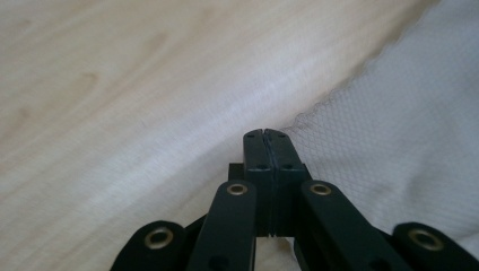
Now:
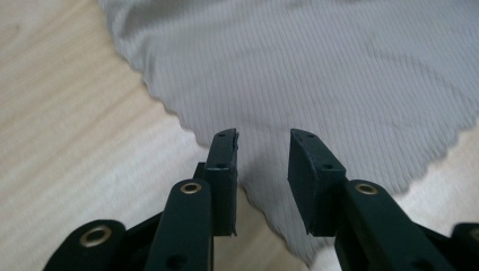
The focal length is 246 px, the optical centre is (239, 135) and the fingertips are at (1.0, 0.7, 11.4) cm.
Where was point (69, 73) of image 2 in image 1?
[149, 142]
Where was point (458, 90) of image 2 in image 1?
out of view
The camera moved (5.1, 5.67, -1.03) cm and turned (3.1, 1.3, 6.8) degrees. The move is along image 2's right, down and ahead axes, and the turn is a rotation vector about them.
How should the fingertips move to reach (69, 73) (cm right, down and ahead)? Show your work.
In image 1: (149, 142)
Lens distortion: small
With the camera's turn undone = (149, 142) rotated by (-3.1, -1.3, -6.8) degrees = (145, 167)
Shift in y = 167 − 73 = 94 px
Pixels from centre = 167 − 135 = 32 px
Depth = (focal length × move down − pixels from centre × move ahead) ÷ shift = (246 × 5.67 − 32 × (-1.03)) ÷ 94 = (1394.82 − (-32.96)) ÷ 94 = 1427.78 ÷ 94 = 15.2 cm
Right of the camera ≈ -10.7 cm
Down from the camera ≈ -3.8 cm
From the fingertips = (right, down, depth) − fingertips = (-10.7, -3.8, 15.2) − (1.0, 0.7, 11.4) = (-11.7, -4.5, 3.8) cm
Would closing now pinch that exact spot? no
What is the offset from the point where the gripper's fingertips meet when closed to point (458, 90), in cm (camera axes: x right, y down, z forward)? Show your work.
In image 1: out of view, so can't triangulate
Depth by eye ≈ 13.7 cm
Right of the camera = (x − centre x) × depth ÷ focal length = (458 − 239) × 13.7 ÷ 246 = 12.2 cm
Down from the camera = (y − centre y) × depth ÷ focal length = (90 − 135) × 13.7 ÷ 246 = -2.5 cm
From the fingertips = (right, down, depth) − fingertips = (12.2, -2.5, 13.7) − (1.0, 0.7, 11.4) = (11.2, -3.2, 2.3) cm
Would closing now pinch that exact spot? no
